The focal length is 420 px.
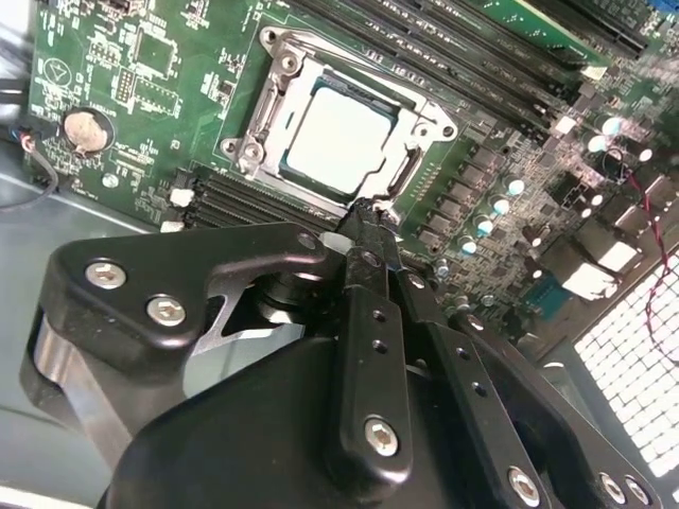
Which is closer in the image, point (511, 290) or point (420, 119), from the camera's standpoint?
point (420, 119)

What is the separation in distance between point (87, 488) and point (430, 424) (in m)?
0.108

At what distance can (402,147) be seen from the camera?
0.204 meters

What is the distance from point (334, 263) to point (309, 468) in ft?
0.211

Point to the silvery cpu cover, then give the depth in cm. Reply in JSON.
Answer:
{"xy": [424, 111], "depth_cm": 20.0}

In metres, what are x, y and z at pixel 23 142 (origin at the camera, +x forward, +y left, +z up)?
(0.192, 0.145, 0.051)

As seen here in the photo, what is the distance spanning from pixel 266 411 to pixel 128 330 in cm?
2.5

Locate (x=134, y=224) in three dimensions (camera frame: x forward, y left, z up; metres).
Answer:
(0.234, 0.114, 0.016)

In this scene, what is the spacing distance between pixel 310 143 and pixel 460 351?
0.138m

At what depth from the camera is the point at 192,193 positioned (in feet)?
0.700

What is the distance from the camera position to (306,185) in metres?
0.220

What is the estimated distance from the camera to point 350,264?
11.6 cm

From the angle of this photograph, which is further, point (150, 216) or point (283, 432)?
point (150, 216)

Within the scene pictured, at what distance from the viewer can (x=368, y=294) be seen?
9.9cm

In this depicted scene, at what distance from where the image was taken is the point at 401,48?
0.610 ft

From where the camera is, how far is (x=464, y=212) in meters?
0.230

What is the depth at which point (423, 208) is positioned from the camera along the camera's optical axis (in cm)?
22.9

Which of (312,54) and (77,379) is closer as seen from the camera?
(77,379)
